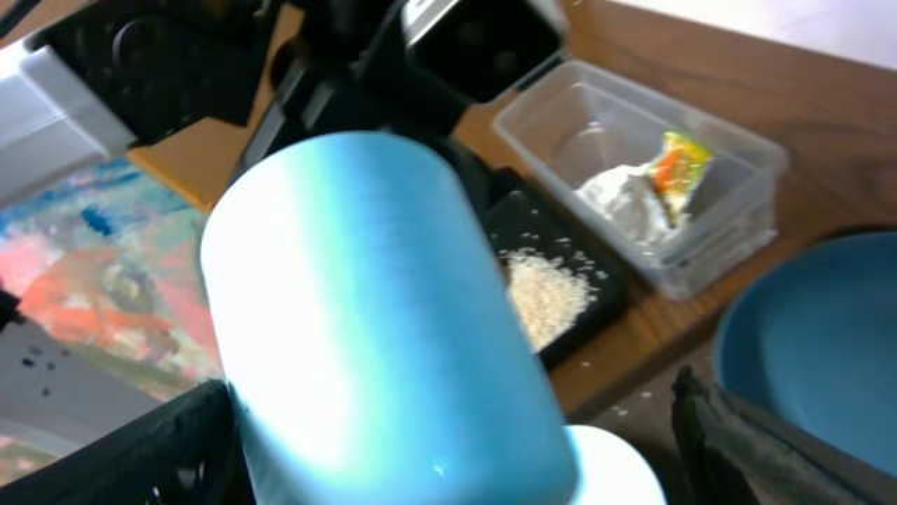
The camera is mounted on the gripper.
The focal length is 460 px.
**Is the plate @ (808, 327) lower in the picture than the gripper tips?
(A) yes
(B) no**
(B)

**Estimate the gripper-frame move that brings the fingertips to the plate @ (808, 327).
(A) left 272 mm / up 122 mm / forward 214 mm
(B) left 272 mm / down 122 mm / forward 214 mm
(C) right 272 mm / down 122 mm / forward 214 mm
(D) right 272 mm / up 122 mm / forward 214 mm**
(C)

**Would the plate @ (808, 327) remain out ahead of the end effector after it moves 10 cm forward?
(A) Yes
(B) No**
(A)

